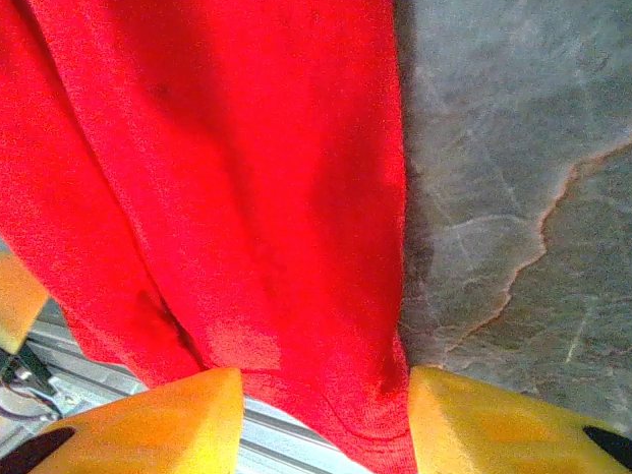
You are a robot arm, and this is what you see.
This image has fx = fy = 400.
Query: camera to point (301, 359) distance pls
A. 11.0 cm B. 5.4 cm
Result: A. 11.0 cm
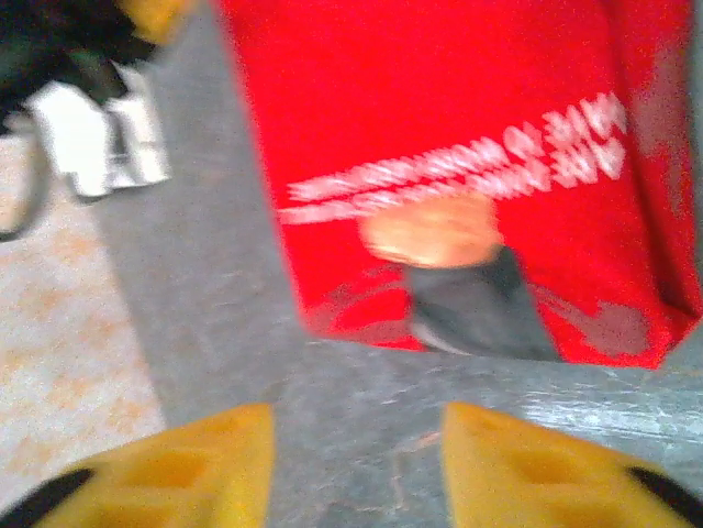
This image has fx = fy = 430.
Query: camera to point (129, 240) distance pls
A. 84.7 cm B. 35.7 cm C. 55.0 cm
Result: C. 55.0 cm
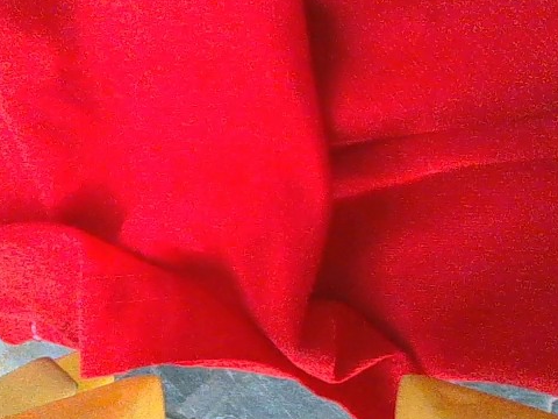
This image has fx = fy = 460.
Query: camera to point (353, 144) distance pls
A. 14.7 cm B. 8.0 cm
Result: B. 8.0 cm
